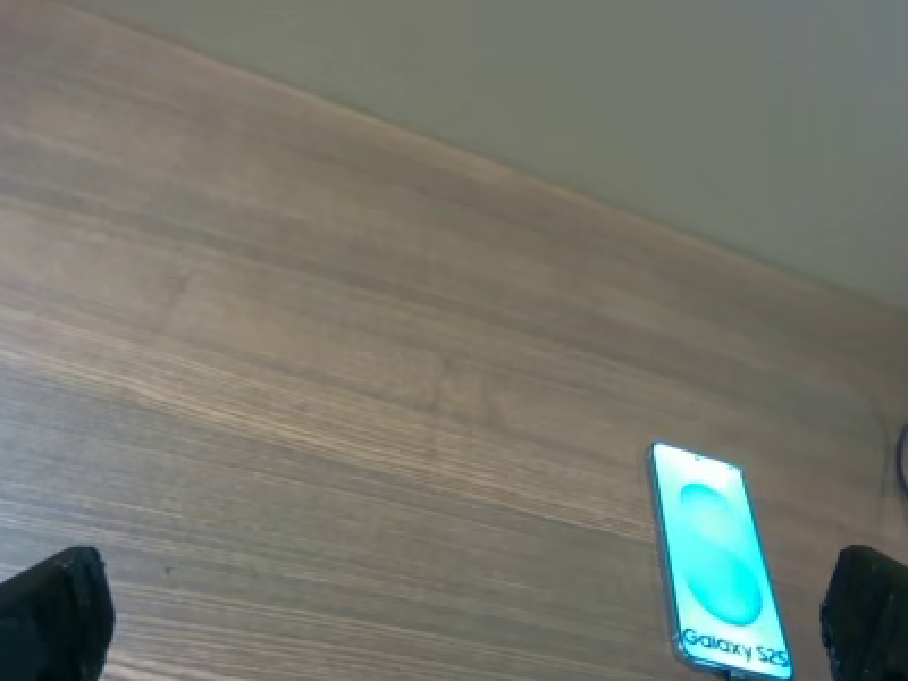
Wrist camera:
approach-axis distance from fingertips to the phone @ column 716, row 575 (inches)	10
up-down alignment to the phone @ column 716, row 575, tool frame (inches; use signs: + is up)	-9
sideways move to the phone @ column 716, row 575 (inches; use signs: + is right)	5
